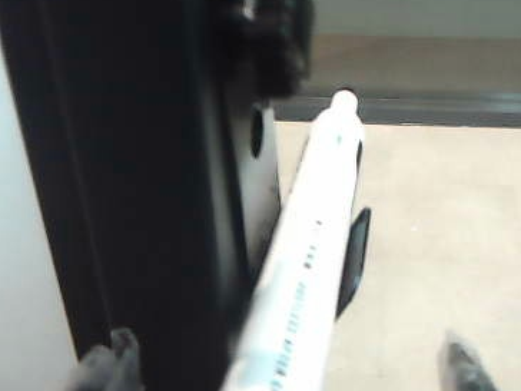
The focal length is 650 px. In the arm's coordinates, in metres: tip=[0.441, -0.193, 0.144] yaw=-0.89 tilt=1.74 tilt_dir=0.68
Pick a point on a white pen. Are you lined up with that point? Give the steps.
White pen: at (311, 269)
Spot straight below the gripper: (289, 377)
Gap right in the picture ≈ 0.001 m
Gap up in the picture ≈ 0.022 m
Picture right, in the arm's axes = (cos(yaw), sin(yaw)) = (cos(-0.89), sin(-0.89)) = (0.629, -0.777)
Picture up, in the arm's axes = (-sin(yaw), cos(yaw)) = (0.777, 0.629)
Move = gap right · picture right + gap up · picture up = 0.001 · (0.629, -0.777) + 0.022 · (0.777, 0.629) = (0.018, 0.013) m
Goal = tip + move = (0.441, -0.193) + (0.018, 0.013) = (0.459, -0.180) m
Length of the move = √(0.018² + 0.013²) = 0.022 m
Lined up (within 0.02 m)? 0.022 ≥ 0.02, so no
